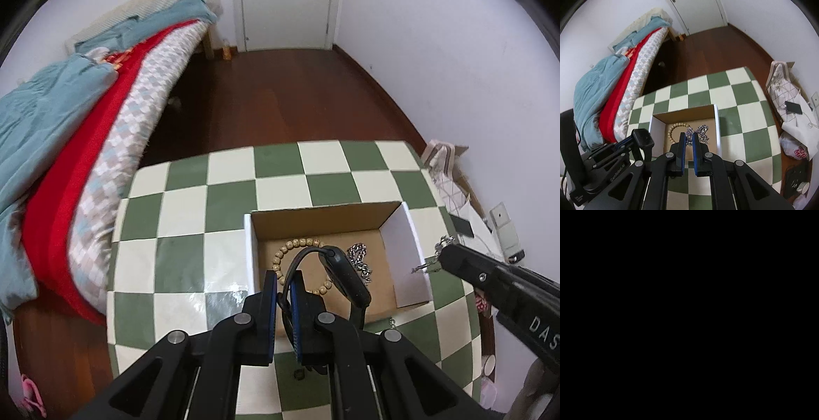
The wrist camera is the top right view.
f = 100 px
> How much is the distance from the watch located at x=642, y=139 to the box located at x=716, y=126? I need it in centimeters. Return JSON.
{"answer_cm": 14.1}
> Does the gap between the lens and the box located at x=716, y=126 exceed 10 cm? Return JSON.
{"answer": true}
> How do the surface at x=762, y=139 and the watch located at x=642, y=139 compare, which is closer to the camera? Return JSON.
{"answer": "watch located at x=642, y=139"}
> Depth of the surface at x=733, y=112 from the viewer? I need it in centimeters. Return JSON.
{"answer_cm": 26.4}
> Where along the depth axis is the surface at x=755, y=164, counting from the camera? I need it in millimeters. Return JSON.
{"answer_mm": 178}
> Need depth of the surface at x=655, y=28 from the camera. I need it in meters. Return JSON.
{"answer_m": 1.194}
